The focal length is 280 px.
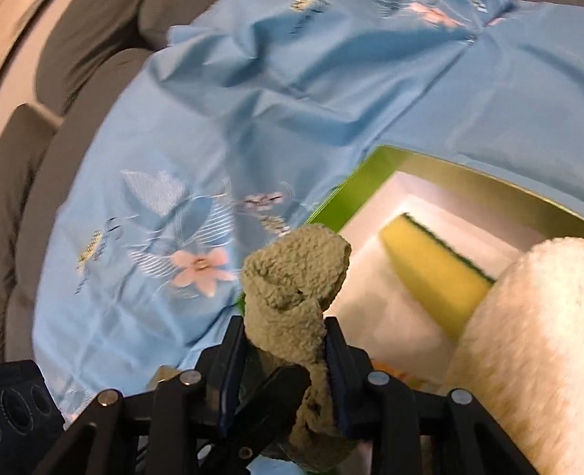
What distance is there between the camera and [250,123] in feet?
1.15

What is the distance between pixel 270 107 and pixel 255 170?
0.09 metres

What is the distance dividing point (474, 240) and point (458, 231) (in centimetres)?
2.0

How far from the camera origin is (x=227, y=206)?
13.48 inches

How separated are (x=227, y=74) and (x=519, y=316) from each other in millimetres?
413

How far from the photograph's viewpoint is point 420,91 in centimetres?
33.7

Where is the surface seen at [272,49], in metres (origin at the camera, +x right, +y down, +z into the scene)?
(-0.025, -0.259, 0.321)

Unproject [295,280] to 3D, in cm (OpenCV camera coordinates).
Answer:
(0.1, 1.4, 9.3)

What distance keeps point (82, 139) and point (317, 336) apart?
57.9 cm

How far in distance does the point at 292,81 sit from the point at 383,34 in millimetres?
148

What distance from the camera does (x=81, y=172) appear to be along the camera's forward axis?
14.16 inches

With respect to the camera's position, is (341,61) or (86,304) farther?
(86,304)

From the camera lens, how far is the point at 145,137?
1.034 feet

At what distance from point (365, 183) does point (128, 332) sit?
426 mm

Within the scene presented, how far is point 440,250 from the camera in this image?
0.15 meters

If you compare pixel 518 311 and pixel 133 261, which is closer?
pixel 518 311

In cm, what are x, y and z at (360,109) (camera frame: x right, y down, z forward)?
(9.6, -17.9, 35.7)

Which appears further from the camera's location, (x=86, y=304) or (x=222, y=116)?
(x=86, y=304)

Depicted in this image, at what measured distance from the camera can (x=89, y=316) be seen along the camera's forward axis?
383 mm

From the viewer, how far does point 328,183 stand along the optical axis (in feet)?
1.31

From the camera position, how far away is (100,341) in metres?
0.40

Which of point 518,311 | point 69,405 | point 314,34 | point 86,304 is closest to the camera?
point 518,311

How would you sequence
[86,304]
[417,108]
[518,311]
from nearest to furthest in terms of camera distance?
[518,311]
[417,108]
[86,304]
